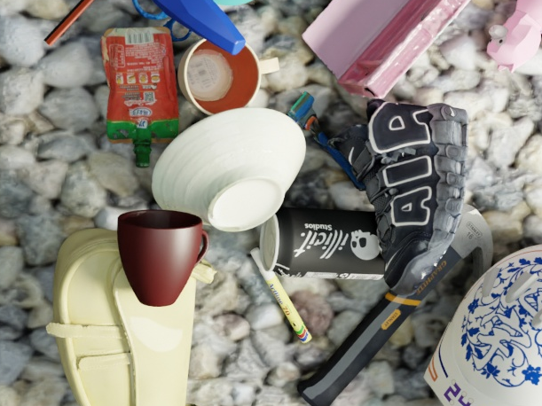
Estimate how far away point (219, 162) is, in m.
0.847
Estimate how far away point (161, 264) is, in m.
0.804
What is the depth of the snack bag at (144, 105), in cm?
89.5
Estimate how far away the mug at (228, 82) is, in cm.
88.3
